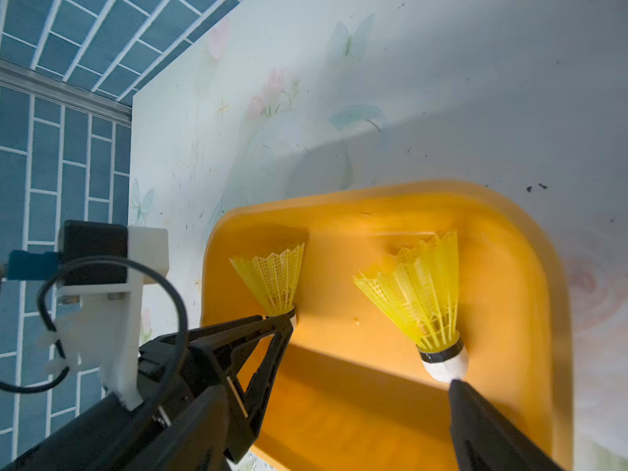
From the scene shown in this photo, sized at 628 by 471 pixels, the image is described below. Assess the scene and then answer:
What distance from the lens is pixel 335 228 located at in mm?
224

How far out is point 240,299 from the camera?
0.234m

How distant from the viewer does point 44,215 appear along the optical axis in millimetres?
547

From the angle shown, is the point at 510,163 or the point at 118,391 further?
the point at 510,163

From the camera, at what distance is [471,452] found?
7.4cm

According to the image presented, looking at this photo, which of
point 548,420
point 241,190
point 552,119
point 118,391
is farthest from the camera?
point 241,190

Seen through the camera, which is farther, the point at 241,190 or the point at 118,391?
the point at 241,190

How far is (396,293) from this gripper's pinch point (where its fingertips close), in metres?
0.076

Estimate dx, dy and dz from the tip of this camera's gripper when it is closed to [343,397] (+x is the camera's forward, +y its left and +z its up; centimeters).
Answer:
(12.1, -1.8, -7.2)

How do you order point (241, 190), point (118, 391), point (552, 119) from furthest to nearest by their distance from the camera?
point (241, 190)
point (552, 119)
point (118, 391)

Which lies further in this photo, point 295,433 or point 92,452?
point 295,433

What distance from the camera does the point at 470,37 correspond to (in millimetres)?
177

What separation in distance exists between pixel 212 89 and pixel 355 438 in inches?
16.54

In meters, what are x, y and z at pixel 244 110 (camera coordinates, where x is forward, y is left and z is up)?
(0.337, 0.085, 0.143)

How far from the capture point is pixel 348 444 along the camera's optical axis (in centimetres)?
17.7

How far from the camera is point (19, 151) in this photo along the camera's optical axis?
1.729ft

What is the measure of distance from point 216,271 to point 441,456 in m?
0.203

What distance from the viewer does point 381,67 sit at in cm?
22.0

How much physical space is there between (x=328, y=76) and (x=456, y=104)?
12.7 cm

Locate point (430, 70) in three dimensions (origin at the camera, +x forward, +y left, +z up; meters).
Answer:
(0.193, -0.086, 0.113)

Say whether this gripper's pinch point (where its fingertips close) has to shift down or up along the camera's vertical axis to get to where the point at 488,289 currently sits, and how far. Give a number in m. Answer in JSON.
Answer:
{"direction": "up", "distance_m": 0.023}

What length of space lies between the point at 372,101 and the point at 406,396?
0.710 feet

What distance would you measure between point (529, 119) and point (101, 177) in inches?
29.71

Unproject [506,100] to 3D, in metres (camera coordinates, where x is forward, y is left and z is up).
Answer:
(0.161, -0.121, 0.078)

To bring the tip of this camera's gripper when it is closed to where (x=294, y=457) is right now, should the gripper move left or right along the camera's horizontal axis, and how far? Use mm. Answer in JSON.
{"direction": "left", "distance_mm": 19}

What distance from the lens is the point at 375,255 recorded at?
20.6 centimetres

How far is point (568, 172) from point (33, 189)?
2.560 feet
